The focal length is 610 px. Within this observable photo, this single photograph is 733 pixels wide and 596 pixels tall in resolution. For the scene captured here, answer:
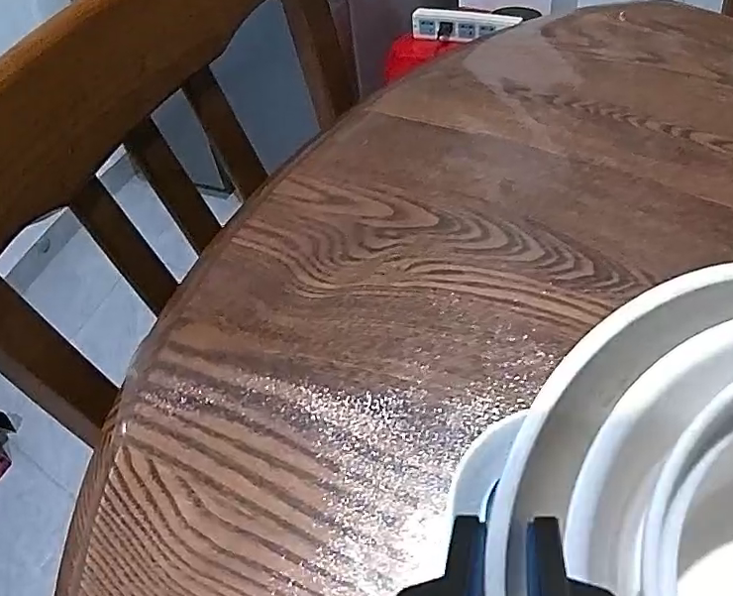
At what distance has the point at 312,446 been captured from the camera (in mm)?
232

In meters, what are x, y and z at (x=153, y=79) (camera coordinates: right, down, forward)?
(-0.143, -0.141, 0.360)

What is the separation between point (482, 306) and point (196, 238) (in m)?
0.240

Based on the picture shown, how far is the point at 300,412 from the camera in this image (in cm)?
24.4

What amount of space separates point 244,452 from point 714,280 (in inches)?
7.29

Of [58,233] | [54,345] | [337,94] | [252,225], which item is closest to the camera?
[54,345]

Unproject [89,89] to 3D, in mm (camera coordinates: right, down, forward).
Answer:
(-166, -122, 315)

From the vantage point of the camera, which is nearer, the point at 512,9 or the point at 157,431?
the point at 157,431

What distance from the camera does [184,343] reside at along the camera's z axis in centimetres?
28.0

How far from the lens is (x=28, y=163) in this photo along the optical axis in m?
0.281

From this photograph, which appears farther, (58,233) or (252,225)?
(58,233)

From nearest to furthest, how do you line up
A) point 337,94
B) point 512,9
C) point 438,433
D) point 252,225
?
1. point 438,433
2. point 252,225
3. point 337,94
4. point 512,9

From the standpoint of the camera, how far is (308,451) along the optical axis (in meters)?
0.231

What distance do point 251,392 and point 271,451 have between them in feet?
0.103

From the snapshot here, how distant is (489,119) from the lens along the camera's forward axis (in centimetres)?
36.5

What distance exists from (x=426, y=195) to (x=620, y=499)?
0.239 m

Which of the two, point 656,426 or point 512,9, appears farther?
point 512,9

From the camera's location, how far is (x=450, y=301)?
0.269 m

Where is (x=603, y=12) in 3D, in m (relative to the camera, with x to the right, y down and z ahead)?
(0.193, -0.262, 0.471)

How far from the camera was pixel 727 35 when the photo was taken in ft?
1.436

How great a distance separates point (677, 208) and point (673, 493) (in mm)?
243

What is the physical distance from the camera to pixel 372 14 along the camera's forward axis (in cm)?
110.5

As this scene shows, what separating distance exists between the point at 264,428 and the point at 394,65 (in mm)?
1029
